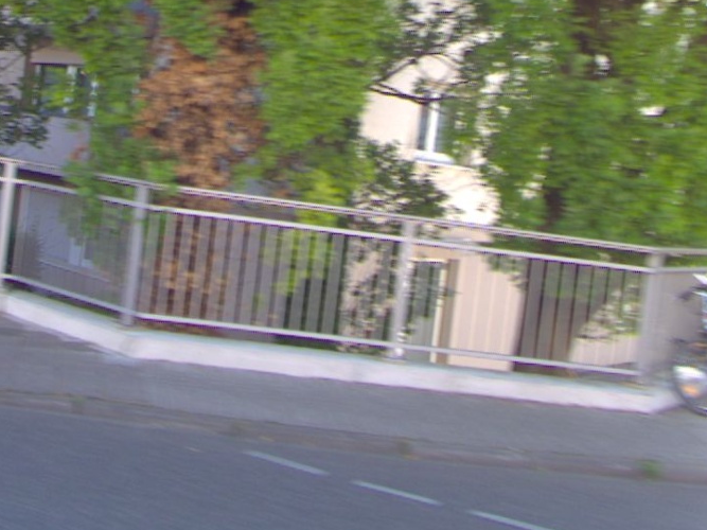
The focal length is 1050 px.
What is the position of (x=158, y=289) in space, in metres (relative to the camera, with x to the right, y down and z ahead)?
(-1.80, 0.22, 9.51)

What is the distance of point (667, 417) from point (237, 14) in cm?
496

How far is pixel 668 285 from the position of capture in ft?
31.4

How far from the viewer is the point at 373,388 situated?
331 inches

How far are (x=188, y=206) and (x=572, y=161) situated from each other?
330cm

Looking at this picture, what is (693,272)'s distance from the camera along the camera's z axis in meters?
10.1

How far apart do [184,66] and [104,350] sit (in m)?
2.36

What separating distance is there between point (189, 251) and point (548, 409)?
329 centimetres

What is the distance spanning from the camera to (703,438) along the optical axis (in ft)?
28.2

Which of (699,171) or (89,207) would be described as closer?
(89,207)

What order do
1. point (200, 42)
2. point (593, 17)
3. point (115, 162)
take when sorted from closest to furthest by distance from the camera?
point (200, 42) → point (115, 162) → point (593, 17)

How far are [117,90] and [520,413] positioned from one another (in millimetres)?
4098

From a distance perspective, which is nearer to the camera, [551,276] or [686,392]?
[551,276]

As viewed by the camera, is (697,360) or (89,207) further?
(697,360)

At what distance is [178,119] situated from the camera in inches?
343

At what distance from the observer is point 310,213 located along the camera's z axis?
29.1 feet

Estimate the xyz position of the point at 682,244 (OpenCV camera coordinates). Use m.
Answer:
(3.01, -0.20, 10.12)

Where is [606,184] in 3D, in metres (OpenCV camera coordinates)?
(2.13, -0.68, 9.19)

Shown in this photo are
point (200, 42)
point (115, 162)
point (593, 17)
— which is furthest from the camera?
point (593, 17)

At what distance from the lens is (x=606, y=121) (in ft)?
30.8

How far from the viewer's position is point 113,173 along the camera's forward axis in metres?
8.79

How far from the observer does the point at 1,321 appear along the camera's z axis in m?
8.79

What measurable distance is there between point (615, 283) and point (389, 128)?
837 cm
